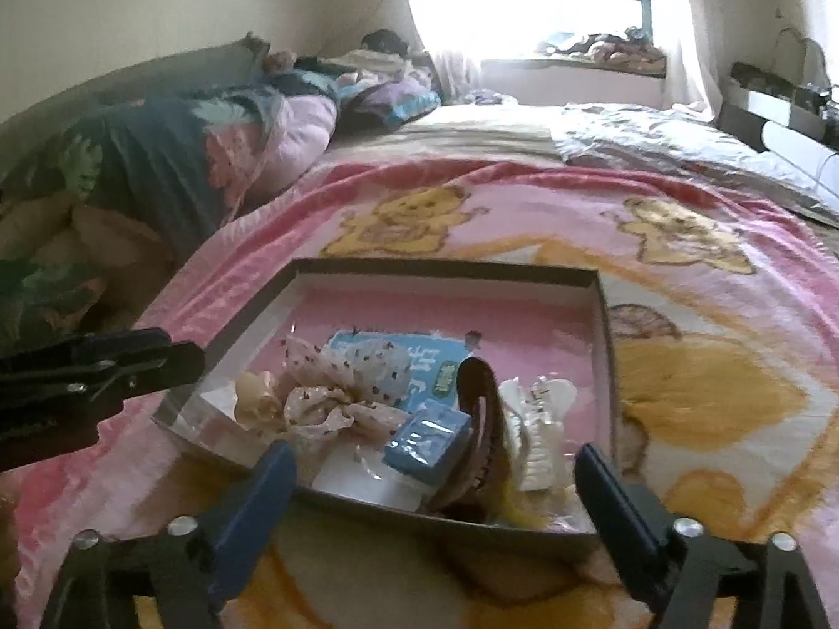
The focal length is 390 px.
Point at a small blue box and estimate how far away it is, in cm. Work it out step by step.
Pixel: (427, 439)
Edges: (403, 425), (461, 459)
Span in the image = sqrt((461 - 403)**2 + (459 - 425)**2) = 67 px
Real span ~ 3.5 cm
Distance from the camera = focal length * real span / span in the image = 390 * 3.5 / 67 = 20.4 cm
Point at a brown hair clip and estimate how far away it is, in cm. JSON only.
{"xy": [483, 422], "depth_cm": 21.6}
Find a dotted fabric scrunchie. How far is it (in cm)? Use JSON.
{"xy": [337, 383], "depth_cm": 23.3}
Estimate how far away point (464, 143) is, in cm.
85.7
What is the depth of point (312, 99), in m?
0.87
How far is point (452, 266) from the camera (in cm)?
33.9
